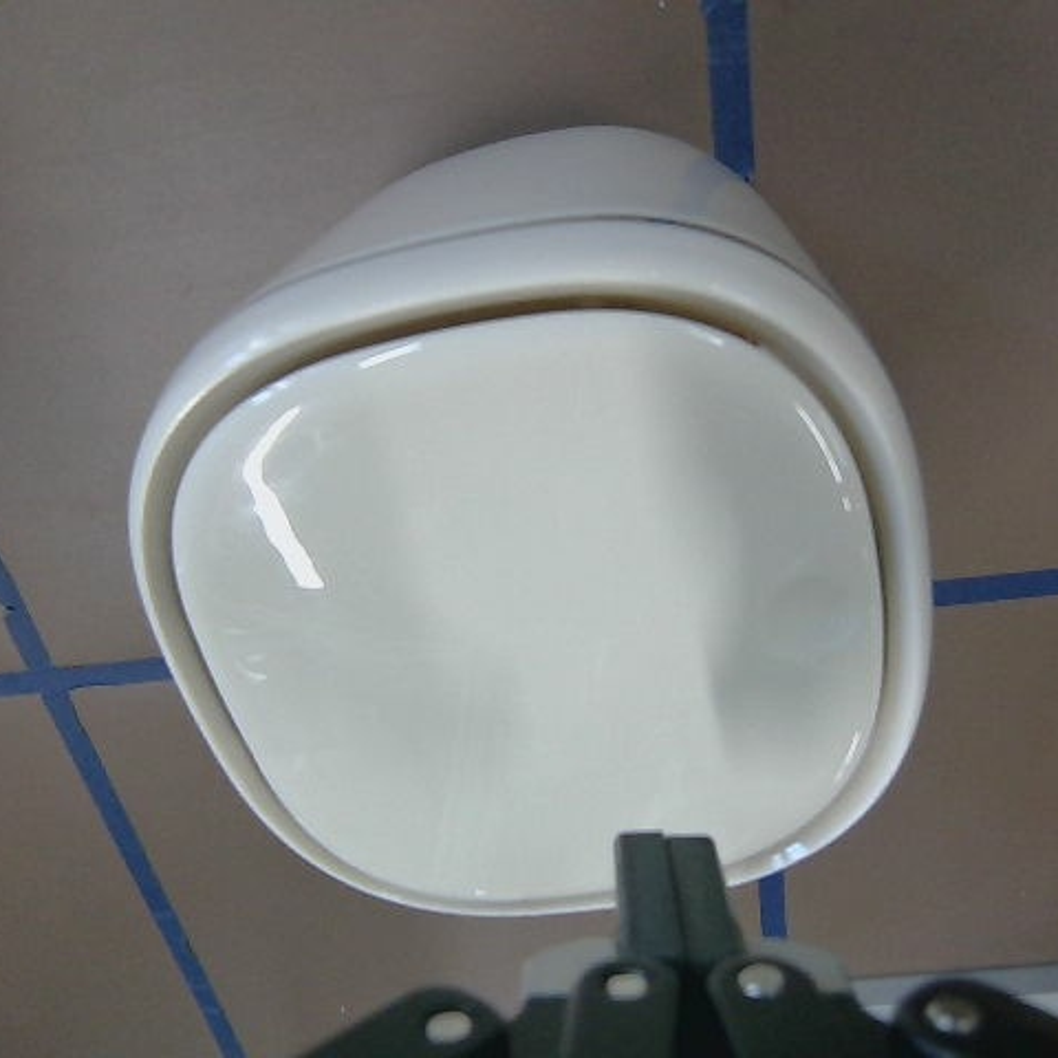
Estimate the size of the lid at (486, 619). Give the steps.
True span ~ 11.1 cm
Edges: (202, 656), (877, 569)
Apparent span = sqrt((877 - 202)**2 + (656 - 569)**2) = 681 px
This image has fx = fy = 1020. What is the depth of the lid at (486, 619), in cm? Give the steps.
Distance from the camera = focal length * true span / apparent span = 1020 * 11.1 / 681 = 16.6 cm
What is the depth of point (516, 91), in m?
0.25
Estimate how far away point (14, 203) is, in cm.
26.7
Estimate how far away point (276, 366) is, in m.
0.15
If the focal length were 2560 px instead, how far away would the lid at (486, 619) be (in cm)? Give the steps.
Distance from the camera = focal length * true span / apparent span = 2560 * 11.1 / 681 = 41.7 cm
